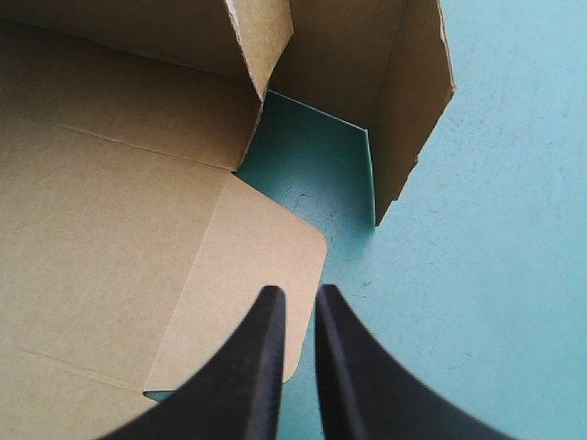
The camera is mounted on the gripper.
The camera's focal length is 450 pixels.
Of the spot at pixel <464, 71> and the spot at pixel <125, 132>, nearest the camera position is the spot at pixel <125, 132>.
Of the spot at pixel <515, 288> and the spot at pixel <163, 389>, nearest the camera position is the spot at pixel <163, 389>.
Ranking the spot at pixel <467, 247> and the spot at pixel <354, 336> by depth, the farther comes out as the spot at pixel <467, 247>.
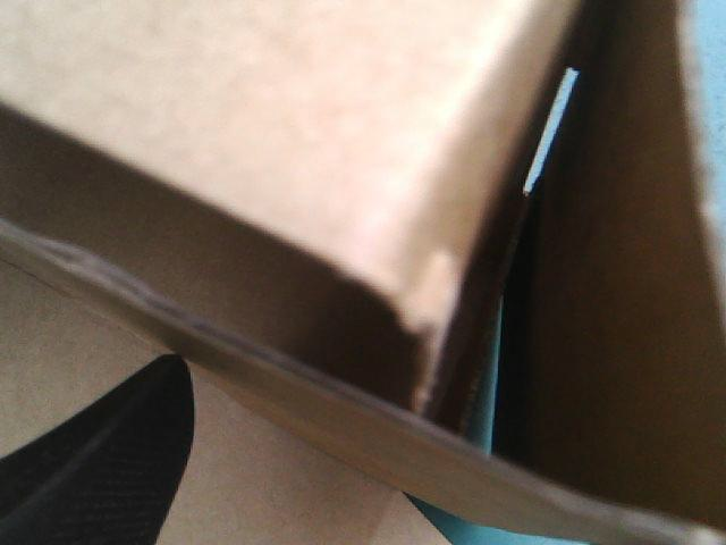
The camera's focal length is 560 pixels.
Of the spot at pixel <315, 496> and the spot at pixel <111, 529>, nearest the camera position is the spot at pixel <111, 529>.
Of the spot at pixel <262, 470> and the spot at pixel <23, 296>, nearest the camera position is the spot at pixel <262, 470>.
